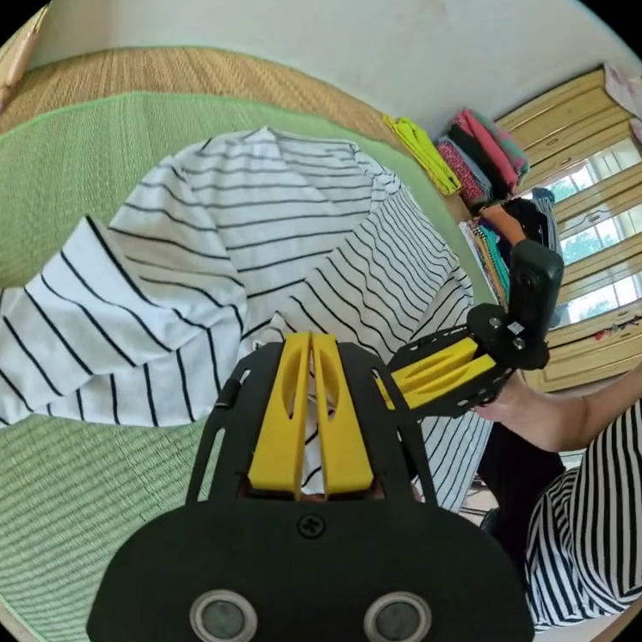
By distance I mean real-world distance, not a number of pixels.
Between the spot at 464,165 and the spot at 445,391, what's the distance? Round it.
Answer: 1.04 m.
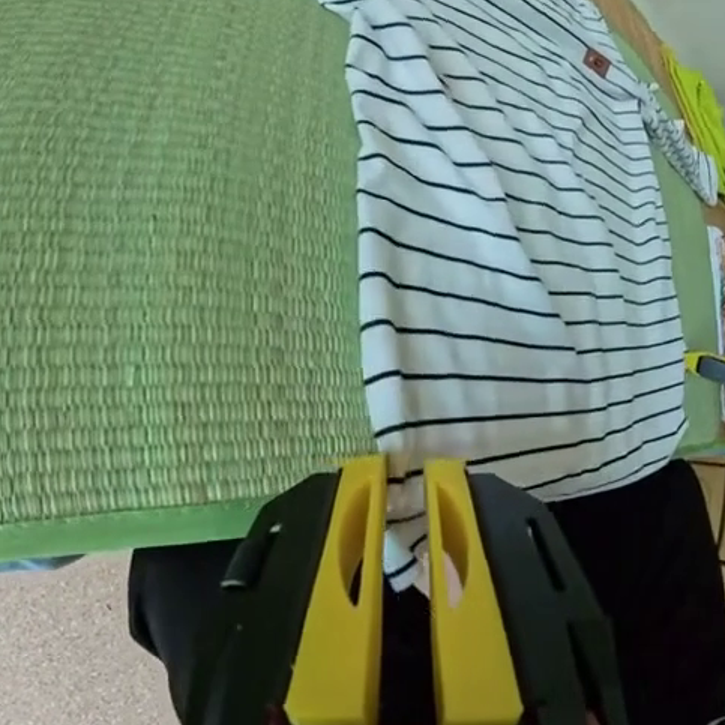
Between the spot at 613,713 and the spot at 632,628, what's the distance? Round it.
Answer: 0.34 m.
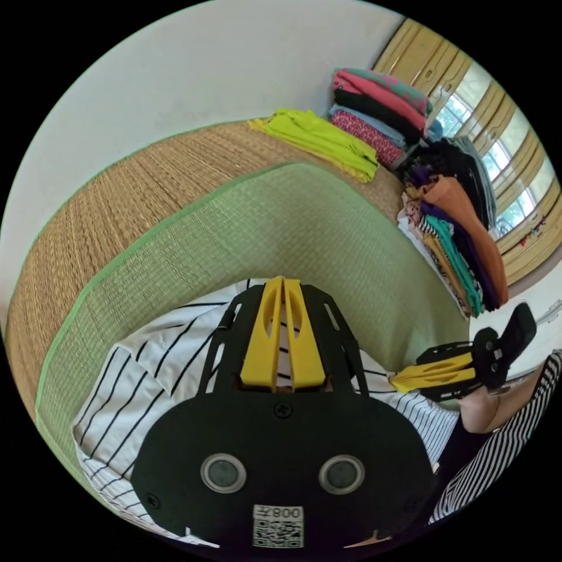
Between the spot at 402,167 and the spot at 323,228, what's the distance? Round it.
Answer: 0.51 m.
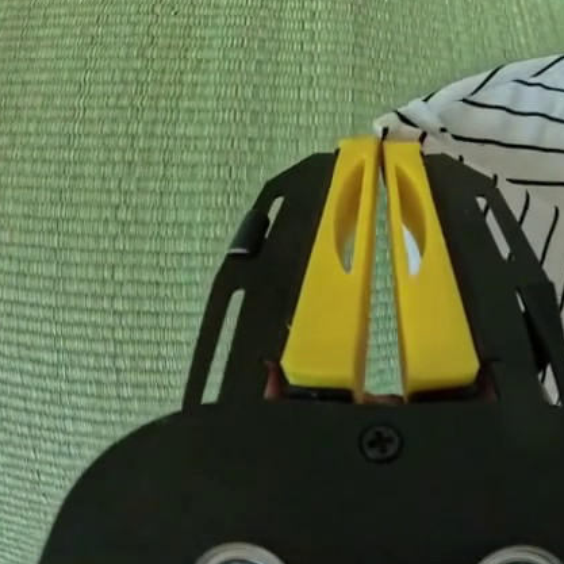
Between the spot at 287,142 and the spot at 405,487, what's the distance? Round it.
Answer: 0.14 m.
